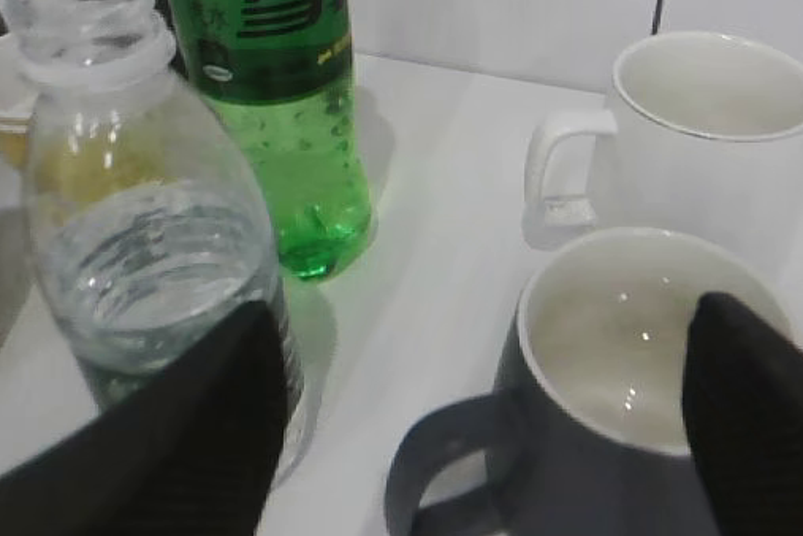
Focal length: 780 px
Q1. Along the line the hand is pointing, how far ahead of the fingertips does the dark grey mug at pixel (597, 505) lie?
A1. 4.7 cm.

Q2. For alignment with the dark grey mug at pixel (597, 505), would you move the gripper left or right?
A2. Right.

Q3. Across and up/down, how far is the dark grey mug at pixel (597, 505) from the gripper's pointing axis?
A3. Right 2.8 cm, down 7.9 cm.

